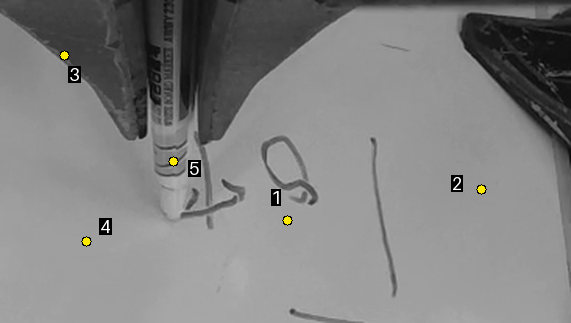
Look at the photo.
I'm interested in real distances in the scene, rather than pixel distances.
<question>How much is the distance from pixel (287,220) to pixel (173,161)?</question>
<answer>around 3.0 inches</answer>
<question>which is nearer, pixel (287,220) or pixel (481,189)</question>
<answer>pixel (287,220)</answer>
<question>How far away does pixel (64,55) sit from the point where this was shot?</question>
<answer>around 3.6 inches</answer>
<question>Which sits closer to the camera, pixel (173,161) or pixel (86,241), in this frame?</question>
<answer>pixel (173,161)</answer>
